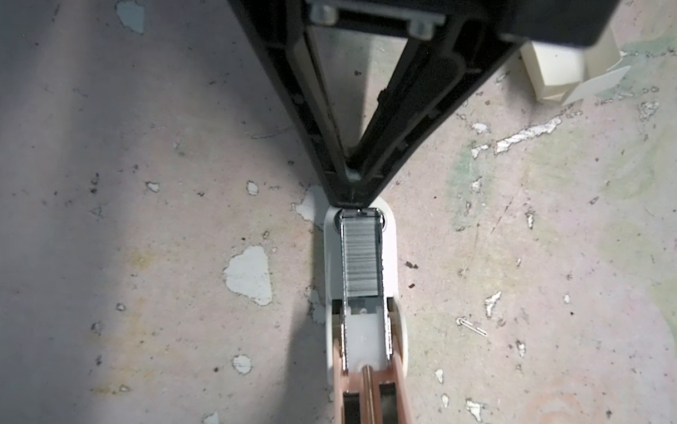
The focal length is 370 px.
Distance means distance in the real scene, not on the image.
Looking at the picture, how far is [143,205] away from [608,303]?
19.1 cm

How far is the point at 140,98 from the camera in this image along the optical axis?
0.157 metres

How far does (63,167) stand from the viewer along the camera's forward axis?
15.3cm

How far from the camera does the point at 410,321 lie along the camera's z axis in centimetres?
14.3

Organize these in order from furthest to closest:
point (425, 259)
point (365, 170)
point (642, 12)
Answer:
1. point (642, 12)
2. point (425, 259)
3. point (365, 170)

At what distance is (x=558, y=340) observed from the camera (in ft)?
0.468

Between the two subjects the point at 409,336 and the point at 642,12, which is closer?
the point at 409,336

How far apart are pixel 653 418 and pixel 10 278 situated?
26.0 centimetres

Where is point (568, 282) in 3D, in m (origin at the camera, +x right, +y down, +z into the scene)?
(0.098, 0.028, 0.147)

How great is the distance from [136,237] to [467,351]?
133 mm

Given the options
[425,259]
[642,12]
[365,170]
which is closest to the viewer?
[365,170]

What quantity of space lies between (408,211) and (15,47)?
15.2 centimetres

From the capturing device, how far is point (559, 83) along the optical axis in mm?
156

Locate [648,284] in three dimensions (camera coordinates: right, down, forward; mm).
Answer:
(136, 29, 147)

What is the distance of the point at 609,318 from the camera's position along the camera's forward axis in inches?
5.68

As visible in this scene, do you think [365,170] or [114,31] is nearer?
[365,170]

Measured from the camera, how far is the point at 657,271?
0.148 metres

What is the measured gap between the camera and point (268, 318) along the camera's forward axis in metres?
0.143

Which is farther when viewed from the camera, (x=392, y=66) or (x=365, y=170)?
(x=392, y=66)

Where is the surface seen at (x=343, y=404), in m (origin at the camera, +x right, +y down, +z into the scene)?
(0.001, 0.053, 0.103)

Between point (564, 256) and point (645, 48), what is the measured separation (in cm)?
9.5

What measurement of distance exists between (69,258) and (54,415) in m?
0.053

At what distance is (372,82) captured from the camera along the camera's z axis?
0.160 metres
